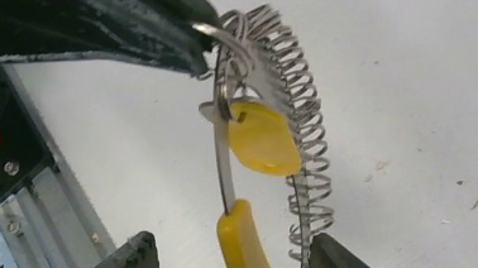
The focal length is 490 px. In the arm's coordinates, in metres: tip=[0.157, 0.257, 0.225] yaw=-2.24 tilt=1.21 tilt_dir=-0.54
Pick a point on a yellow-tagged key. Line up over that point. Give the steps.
Yellow-tagged key: at (261, 139)
Spot straight below the gripper: (233, 243)
Error right in the picture ≈ 0.015 m
Error up in the picture ≈ 0.025 m
Picture right, in the arm's axes = (cos(yaw), sin(yaw)) = (cos(-2.24), sin(-2.24)) = (-0.620, -0.784)
Picture up, in the arm's axes = (-sin(yaw), cos(yaw)) = (0.784, -0.620)
Move = error right × picture right + error up × picture up = 0.015 × (-0.620, -0.784) + 0.025 × (0.784, -0.620) = (0.010, -0.027) m
Target = tip + move = (0.157, 0.257) + (0.010, -0.027) = (0.167, 0.230) m
Distance to move = √(0.010² + (-0.027)²) = 0.029 m
Already lined up (within 0.02 m)? 0.029 ≥ 0.02, so no
